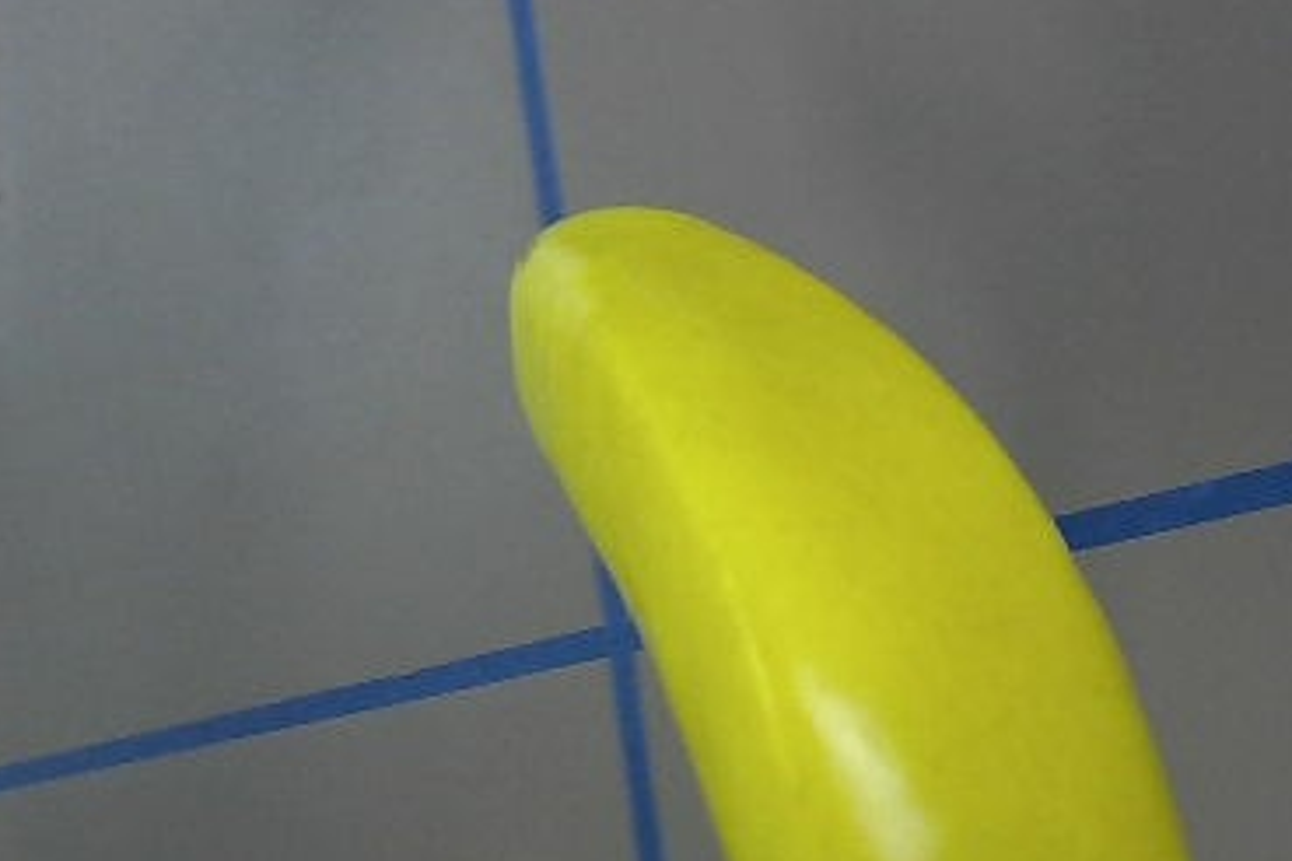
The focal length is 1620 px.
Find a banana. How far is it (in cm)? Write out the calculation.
Pixel: (894, 680)
Endpoints: (720, 830), (1131, 690)
Size in pixels = √((1131 - 720)² + (830 - 690)²) = 434 px
Real size ≈ 3.7 cm
Depth = focal length × real size / size in pixels = 1620 × 3.7 / 434 = 13.8 cm
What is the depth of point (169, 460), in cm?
62.5
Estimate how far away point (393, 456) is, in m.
0.558
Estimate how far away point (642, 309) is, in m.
0.166
